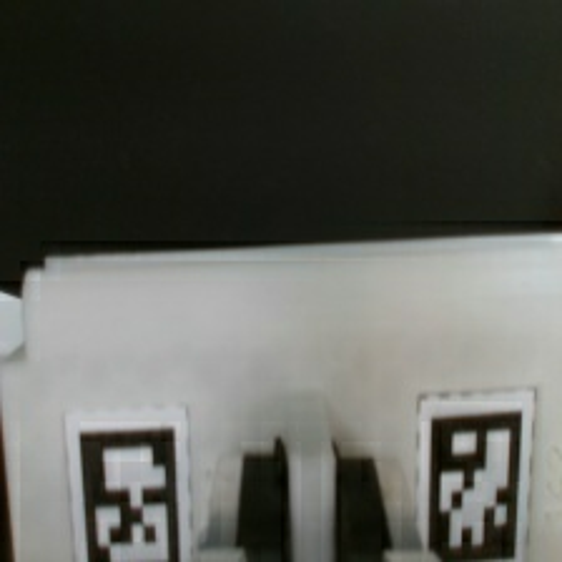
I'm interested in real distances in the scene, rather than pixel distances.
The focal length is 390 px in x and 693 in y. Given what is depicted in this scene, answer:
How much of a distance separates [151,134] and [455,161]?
12.3 cm

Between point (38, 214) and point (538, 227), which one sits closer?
point (538, 227)

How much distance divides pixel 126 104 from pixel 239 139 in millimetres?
50

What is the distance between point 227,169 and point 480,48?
9.9 cm

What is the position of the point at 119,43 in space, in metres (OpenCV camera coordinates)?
(-0.068, -0.054, 0.164)

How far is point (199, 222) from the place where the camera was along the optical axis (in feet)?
0.569

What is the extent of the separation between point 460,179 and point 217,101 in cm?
9.6

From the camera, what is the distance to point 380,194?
15.7cm

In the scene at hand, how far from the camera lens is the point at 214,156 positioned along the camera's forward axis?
0.166 m

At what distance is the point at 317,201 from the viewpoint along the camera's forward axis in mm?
162

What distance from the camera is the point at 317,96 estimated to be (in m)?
0.153

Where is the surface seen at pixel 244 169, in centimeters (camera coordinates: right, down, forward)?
(-1.7, -2.5, 16.4)

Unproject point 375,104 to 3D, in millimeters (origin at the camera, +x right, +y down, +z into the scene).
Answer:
(34, -37, 150)

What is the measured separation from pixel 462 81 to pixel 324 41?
5.0cm

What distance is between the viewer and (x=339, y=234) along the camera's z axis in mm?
164

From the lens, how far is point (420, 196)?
6.09 inches

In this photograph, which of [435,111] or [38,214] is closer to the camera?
[435,111]

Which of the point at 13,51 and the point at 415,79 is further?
the point at 13,51

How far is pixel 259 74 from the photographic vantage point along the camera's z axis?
15.5 cm

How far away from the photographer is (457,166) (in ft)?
0.492
